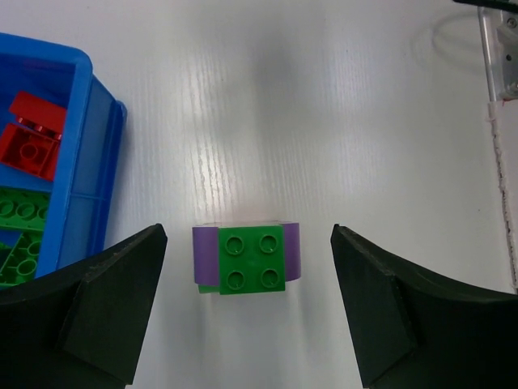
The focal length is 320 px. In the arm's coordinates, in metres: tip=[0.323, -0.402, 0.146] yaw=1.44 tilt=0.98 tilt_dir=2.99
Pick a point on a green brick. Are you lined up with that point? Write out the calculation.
Green brick: at (251, 250)
Spot straight below the gripper: (247, 234)
Offset right in the image: about 0.002 m
Offset up in the image: about -0.008 m
Image right, in the arm's axes = (cos(yaw), sin(yaw)) = (cos(1.44), sin(1.44)) = (0.130, 0.991)
Image up, in the arm's axes = (-sin(yaw), cos(yaw)) = (-0.991, 0.130)
Move = offset right * image right + offset up * image up = 0.002 * (0.130, 0.991) + (-0.008) * (-0.991, 0.130) = (0.008, 0.001) m
Target = tip + move = (0.323, -0.402) + (0.008, 0.001) = (0.331, -0.401) m
Length of the move = sqrt(0.008^2 + 0.001^2) = 0.008 m
Lined up (within 0.02 m)? 0.008 < 0.02, so yes
